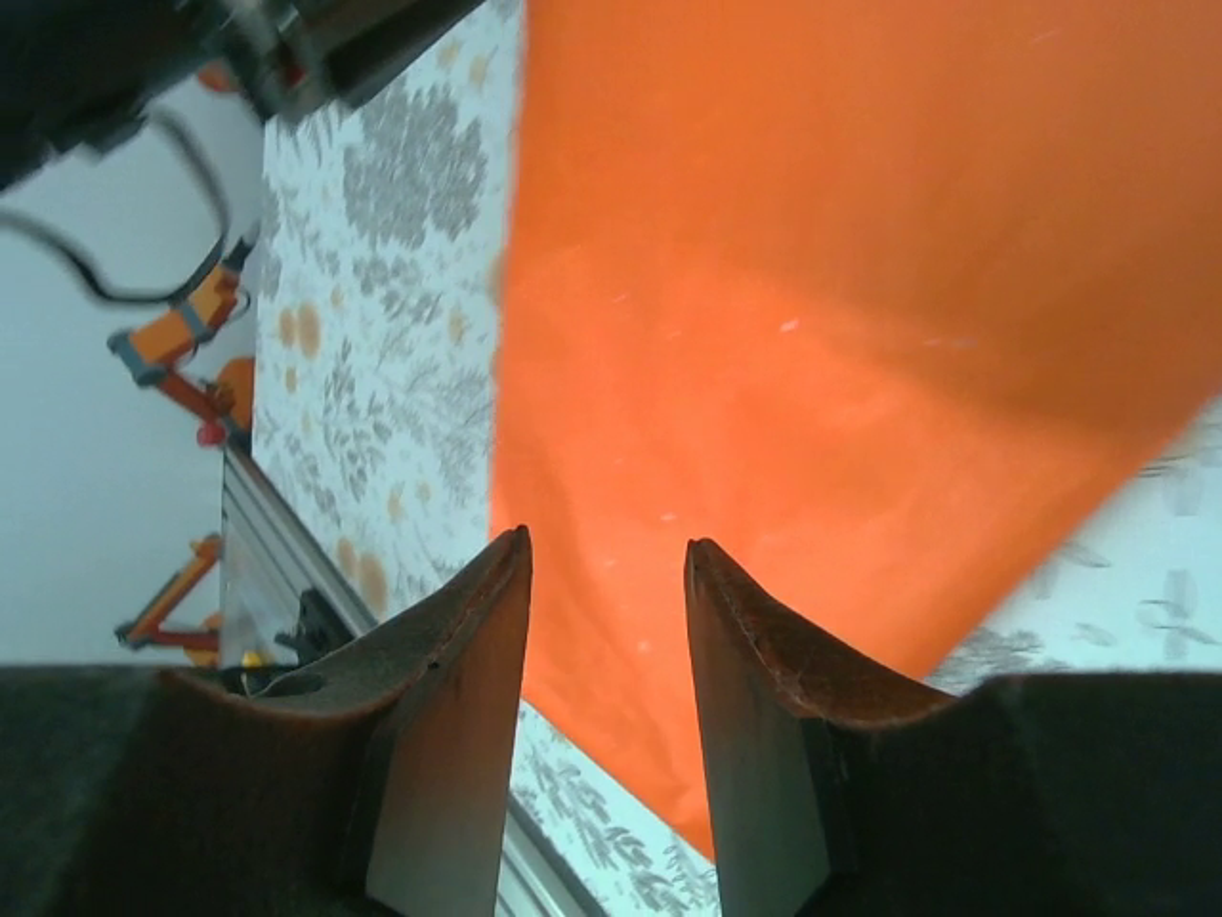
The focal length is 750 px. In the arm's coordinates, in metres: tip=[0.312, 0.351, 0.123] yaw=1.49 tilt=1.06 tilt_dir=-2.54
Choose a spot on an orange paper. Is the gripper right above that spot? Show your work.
Orange paper: at (863, 277)
Spot straight below the gripper: (812, 507)
Offset right in the image: about 0.014 m
Offset up in the image: about 0.057 m
Image right, in the arm's axes = (cos(yaw), sin(yaw)) = (cos(1.49), sin(1.49)) = (0.081, 0.997)
Image up, in the arm's axes = (-sin(yaw), cos(yaw)) = (-0.997, 0.081)
Move = offset right * image right + offset up * image up = 0.014 * (0.081, 0.997) + 0.057 * (-0.997, 0.081) = (-0.056, 0.019) m
Target = tip + move = (0.312, 0.351) + (-0.056, 0.019) = (0.256, 0.370) m
Length of the move = sqrt((-0.056)^2 + 0.019^2) = 0.059 m
Lined up (within 0.02 m)? 0.059 >= 0.02, so no
